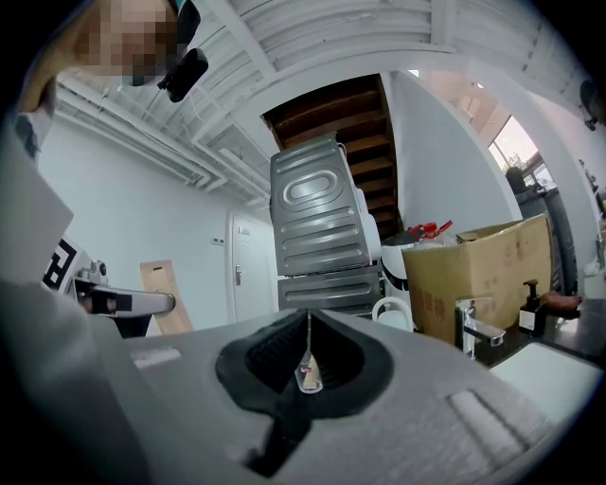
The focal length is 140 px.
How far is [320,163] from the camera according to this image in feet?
2.56

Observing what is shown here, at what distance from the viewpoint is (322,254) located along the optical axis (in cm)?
68.1

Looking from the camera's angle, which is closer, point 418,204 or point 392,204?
point 418,204

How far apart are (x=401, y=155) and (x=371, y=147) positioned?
0.44 meters

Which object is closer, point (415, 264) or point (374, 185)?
point (415, 264)

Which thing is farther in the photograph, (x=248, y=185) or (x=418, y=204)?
(x=248, y=185)

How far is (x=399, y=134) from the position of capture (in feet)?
4.19

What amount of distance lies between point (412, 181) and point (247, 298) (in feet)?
9.82

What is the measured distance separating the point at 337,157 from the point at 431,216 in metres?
1.21

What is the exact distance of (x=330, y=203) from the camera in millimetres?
713

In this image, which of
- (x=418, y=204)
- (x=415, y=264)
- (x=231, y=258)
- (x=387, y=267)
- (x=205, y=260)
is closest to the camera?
(x=415, y=264)

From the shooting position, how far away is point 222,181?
180.9cm

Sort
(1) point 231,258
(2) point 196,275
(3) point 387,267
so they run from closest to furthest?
1. (3) point 387,267
2. (2) point 196,275
3. (1) point 231,258

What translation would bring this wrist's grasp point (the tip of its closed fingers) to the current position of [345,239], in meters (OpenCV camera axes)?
(0.189, -0.056, 0.549)

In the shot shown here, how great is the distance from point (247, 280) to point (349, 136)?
8.755 feet

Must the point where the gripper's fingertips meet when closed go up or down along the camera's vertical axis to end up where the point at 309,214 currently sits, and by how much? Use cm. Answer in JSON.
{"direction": "up", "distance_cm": 18.5}

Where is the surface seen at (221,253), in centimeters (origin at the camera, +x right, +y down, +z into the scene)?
(-132.3, 21.3, 203.9)

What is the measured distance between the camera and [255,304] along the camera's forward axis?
2.43 m

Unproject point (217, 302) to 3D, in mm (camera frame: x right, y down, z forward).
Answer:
(-1275, 904, 1774)

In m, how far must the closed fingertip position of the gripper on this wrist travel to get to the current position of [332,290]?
0.57

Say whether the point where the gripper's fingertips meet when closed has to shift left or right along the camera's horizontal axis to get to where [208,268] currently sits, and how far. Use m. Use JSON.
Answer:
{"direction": "left", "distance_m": 1.372}

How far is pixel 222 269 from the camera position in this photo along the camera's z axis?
6.593 ft

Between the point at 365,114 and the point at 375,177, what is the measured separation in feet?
2.70

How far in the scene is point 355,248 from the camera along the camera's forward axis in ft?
2.07

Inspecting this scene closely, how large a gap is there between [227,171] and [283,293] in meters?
2.01

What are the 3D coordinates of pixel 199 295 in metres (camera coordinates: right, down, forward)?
(-1.404, 0.728, 1.564)

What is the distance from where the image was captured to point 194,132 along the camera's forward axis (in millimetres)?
1252
